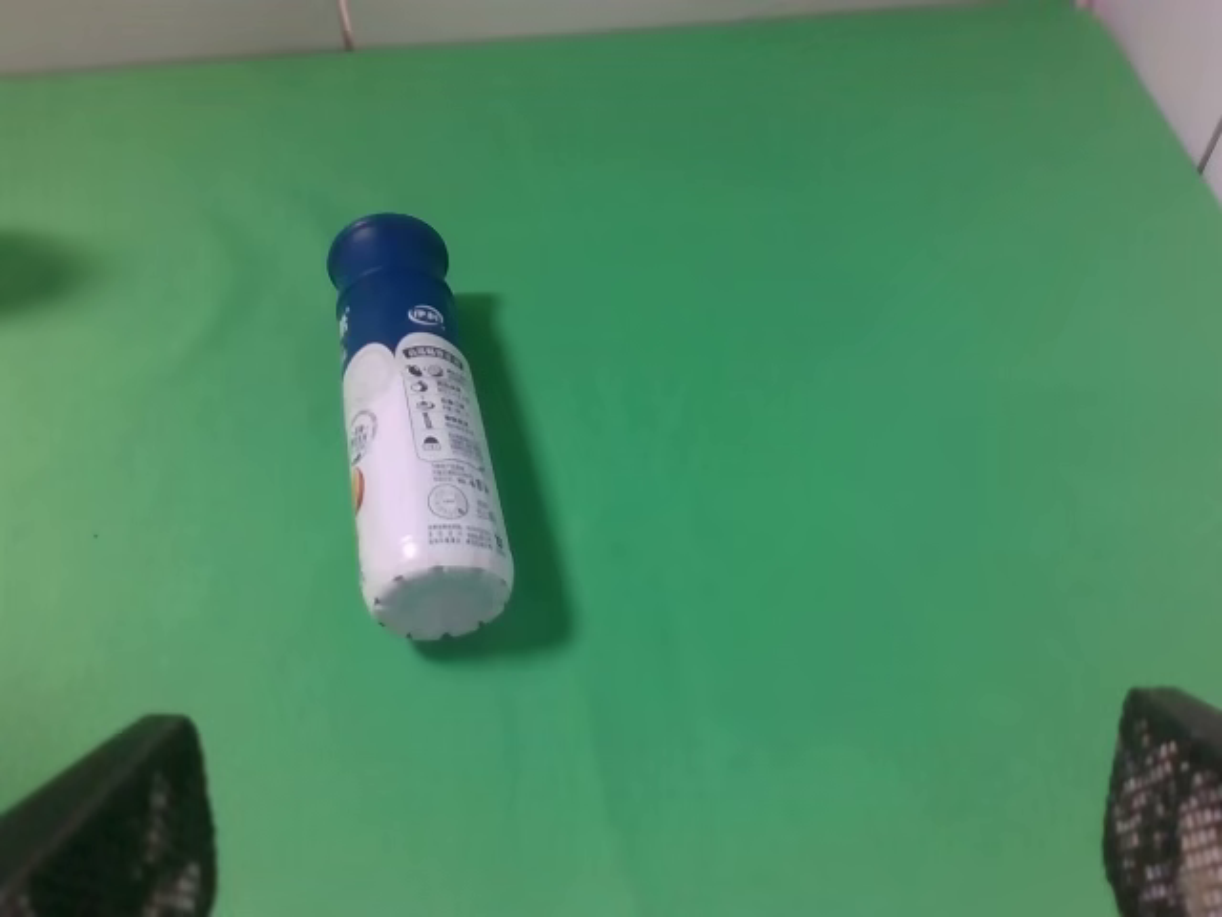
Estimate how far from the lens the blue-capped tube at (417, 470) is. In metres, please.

~0.384 m.

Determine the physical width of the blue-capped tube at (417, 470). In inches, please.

~1.9 in.

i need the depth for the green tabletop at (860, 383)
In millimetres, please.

~483 mm.

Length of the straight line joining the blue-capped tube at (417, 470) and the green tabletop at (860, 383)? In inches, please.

~7.9 in.

